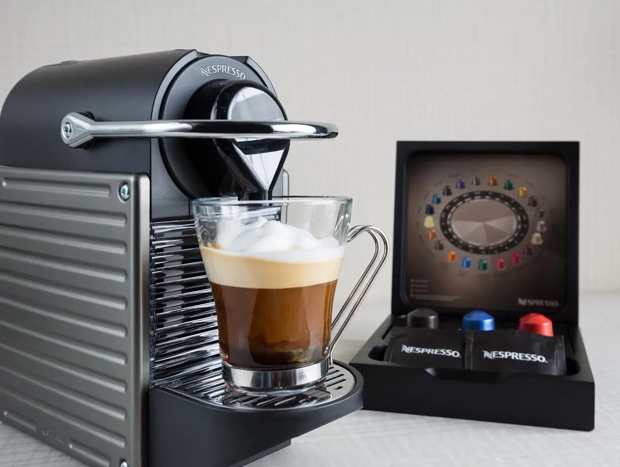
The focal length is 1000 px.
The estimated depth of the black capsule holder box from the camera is 932 millimetres.
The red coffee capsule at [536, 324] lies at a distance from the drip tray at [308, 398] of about 327 millimetres.
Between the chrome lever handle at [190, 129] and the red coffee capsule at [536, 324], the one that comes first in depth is the chrome lever handle.
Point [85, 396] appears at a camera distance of 601 millimetres.
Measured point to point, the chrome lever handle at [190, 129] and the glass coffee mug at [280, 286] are 96 millimetres apart.
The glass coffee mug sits 534 millimetres from the camera.
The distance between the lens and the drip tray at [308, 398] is 552 millimetres.
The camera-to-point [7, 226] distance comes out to 648 millimetres.
